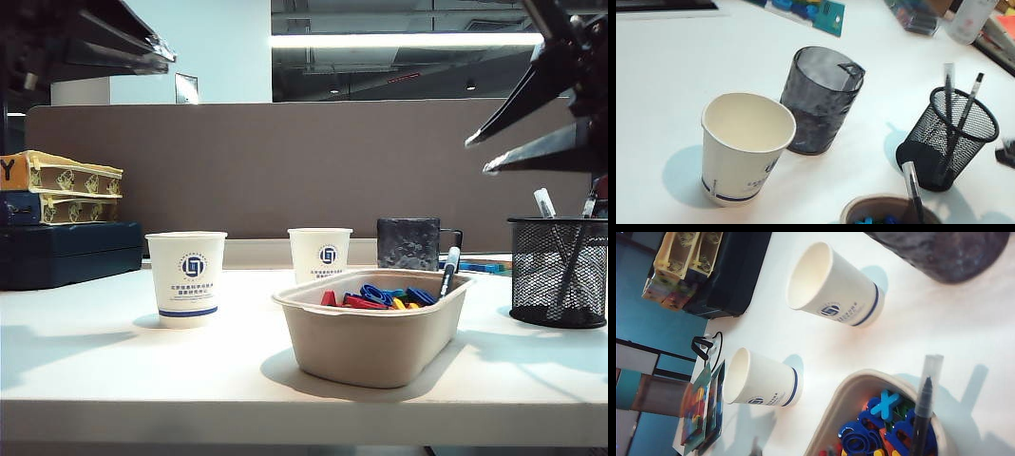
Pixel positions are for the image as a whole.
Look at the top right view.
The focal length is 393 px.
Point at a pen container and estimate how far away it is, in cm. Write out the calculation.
Location: (946, 137)
Opposite edges: (920, 117), (970, 161)
Apparent span = sqrt((970 - 920)**2 + (161 - 117)**2) = 67 px
True span ~ 7.6 cm
Distance from the camera = focal length * true span / apparent span = 393 * 7.6 / 67 = 44.6 cm
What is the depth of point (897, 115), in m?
0.574
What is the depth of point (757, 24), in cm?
60.2
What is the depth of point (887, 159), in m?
0.492
